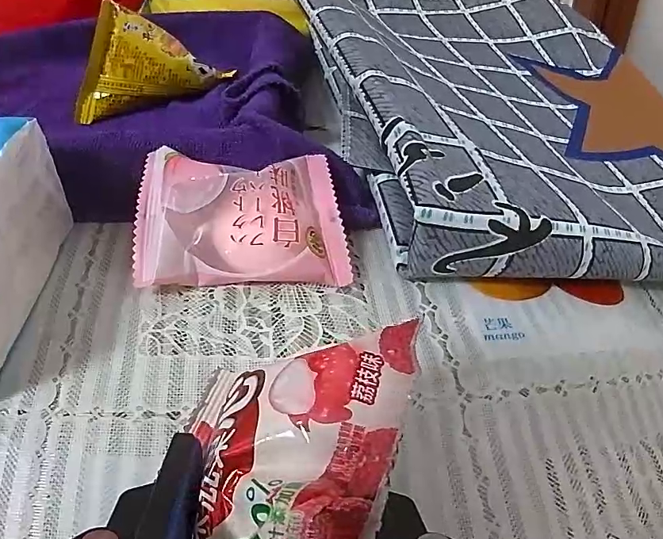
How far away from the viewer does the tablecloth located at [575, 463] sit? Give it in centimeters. 12.7 cm
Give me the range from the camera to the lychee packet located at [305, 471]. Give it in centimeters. 7.8 cm
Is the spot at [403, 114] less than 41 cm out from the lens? yes
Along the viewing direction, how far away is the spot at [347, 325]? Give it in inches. 6.1 in
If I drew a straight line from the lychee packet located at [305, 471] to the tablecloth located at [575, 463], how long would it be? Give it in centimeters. 9.7 cm
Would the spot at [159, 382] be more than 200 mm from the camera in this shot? no
